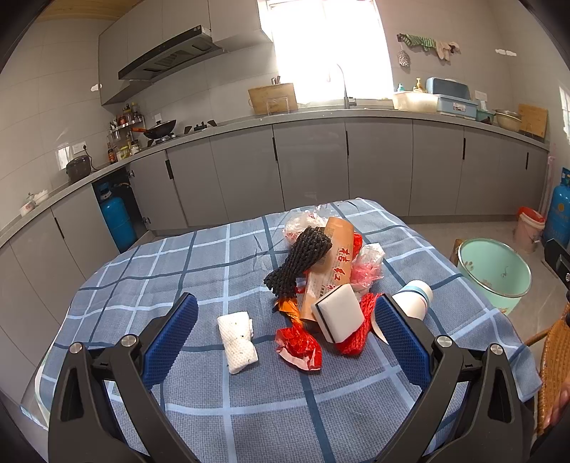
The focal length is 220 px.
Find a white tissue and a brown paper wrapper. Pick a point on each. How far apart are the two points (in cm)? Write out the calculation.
White tissue: pixel (236, 327), depth ≈ 29.5 cm
Brown paper wrapper: pixel (331, 272), depth ≈ 29.8 cm
Gap across the image ≈ 15.8 cm
Depth gap = 29.8 − 29.5 = 0.3 cm
Straight-line distance = √(gap across the image² + depth gap²) = √(15.8² + 0.3²) = 15.8 cm
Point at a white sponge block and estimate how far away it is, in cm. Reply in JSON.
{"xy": [337, 312], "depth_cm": 23.6}
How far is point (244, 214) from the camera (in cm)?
152.0
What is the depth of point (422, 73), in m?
1.19
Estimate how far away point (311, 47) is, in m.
1.27
